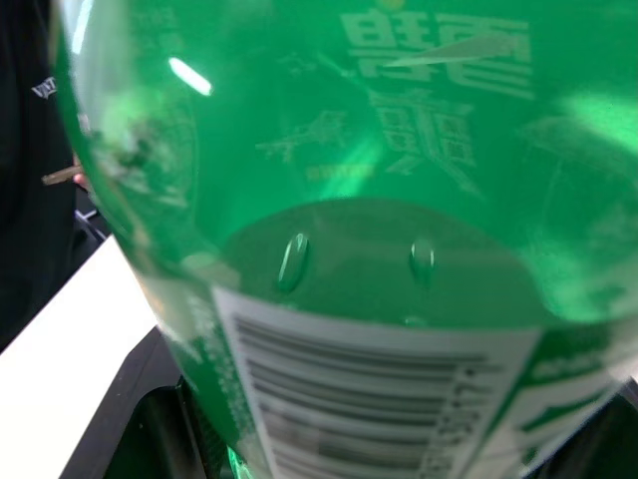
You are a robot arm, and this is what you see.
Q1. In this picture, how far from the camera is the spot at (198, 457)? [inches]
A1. 2.8 inches, roughly.

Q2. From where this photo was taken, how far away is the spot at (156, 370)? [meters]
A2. Around 0.065 meters.

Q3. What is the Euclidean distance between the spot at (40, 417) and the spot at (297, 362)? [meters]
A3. approx 0.244 meters

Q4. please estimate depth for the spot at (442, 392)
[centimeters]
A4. Its depth is about 4.1 centimeters.

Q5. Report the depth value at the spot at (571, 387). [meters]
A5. Somewhere near 0.044 meters.

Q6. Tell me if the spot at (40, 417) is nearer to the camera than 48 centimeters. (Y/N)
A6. Y

